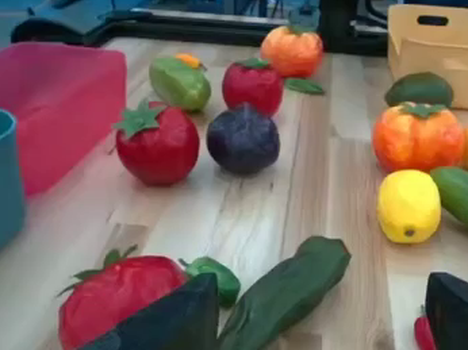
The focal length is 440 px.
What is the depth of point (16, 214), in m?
0.309
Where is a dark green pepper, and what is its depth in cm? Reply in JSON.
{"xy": [279, 303], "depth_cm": 24.1}
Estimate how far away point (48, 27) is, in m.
0.602
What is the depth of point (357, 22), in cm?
73.6
